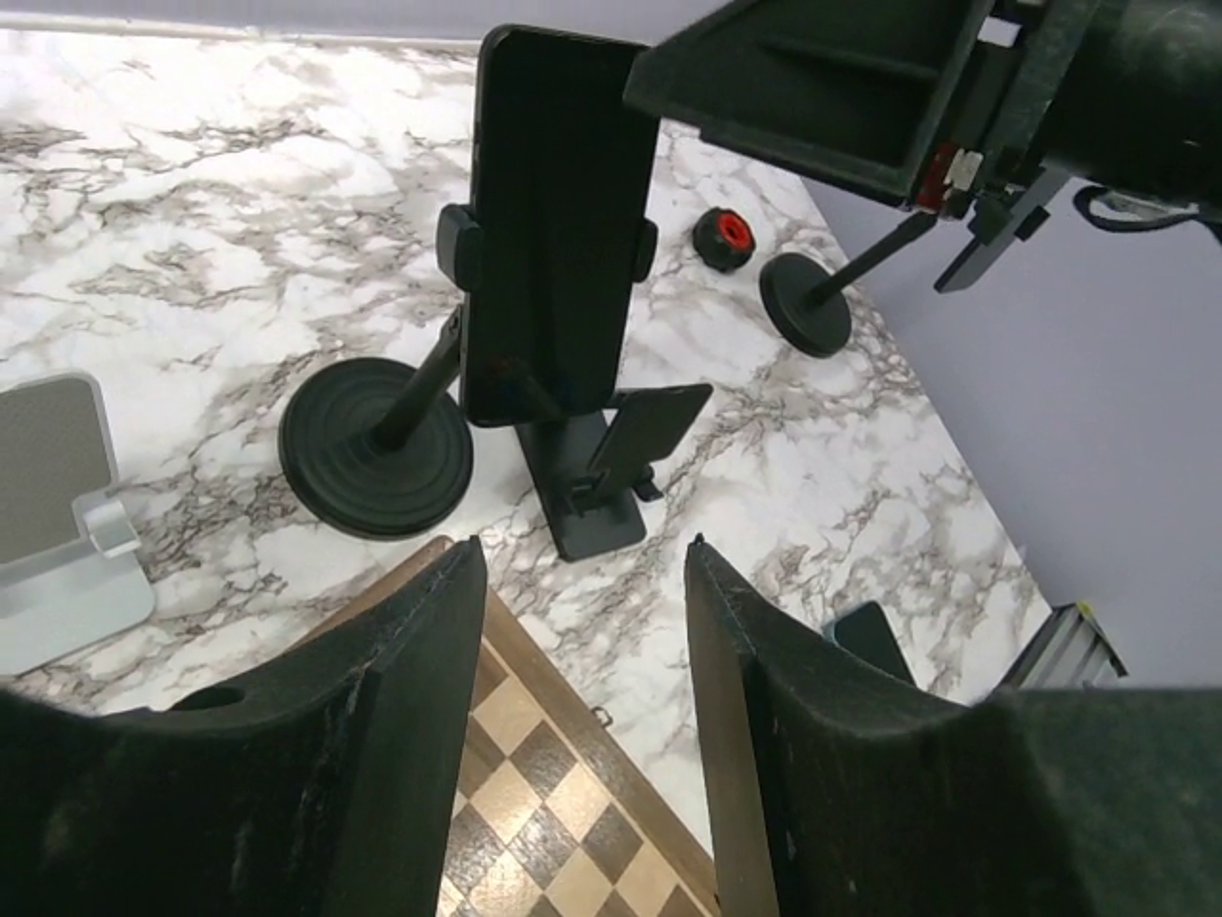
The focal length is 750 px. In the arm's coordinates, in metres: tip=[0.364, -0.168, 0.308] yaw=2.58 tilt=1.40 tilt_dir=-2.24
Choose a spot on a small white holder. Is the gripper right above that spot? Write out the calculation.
Small white holder: at (73, 583)
Where the gripper would land: (296, 743)
Gap right in the image ≈ -0.109 m
Gap up in the image ≈ 0.058 m
Image right, in the arm's axes = (cos(yaw), sin(yaw)) = (cos(2.58), sin(2.58)) = (-0.846, 0.533)
Image up, in the arm's axes = (-sin(yaw), cos(yaw)) = (-0.533, -0.846)
Move = gap right × image right + gap up × image up = -0.109 × (-0.846, 0.533) + 0.058 × (-0.533, -0.846) = (0.061, -0.107) m
Target = tip + move = (0.364, -0.168) + (0.061, -0.107) = (0.425, -0.275) m
Distance to move = √(0.061² + (-0.107)²) = 0.123 m
Lined up (within 0.02 m)? 0.123 ≥ 0.02, so no
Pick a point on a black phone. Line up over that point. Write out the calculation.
Black phone: at (562, 163)
Where the gripper would land: (296, 743)
Gap right in the image ≈ 0.012 m
Gap up in the image ≈ 0.166 m
Image right, in the arm's axes = (cos(yaw), sin(yaw)) = (cos(2.58), sin(2.58)) = (-0.846, 0.533)
Image up, in the arm's axes = (-sin(yaw), cos(yaw)) = (-0.533, -0.846)
Move = gap right × image right + gap up × image up = 0.012 × (-0.846, 0.533) + 0.166 × (-0.533, -0.846) = (-0.099, -0.134) m
Target = tip + move = (0.364, -0.168) + (-0.099, -0.134) = (0.265, -0.302) m
Distance to move = √((-0.099)² + (-0.134)²) = 0.167 m
Lined up before moving (within 0.02 m)? 0.167 ≥ 0.02, so no
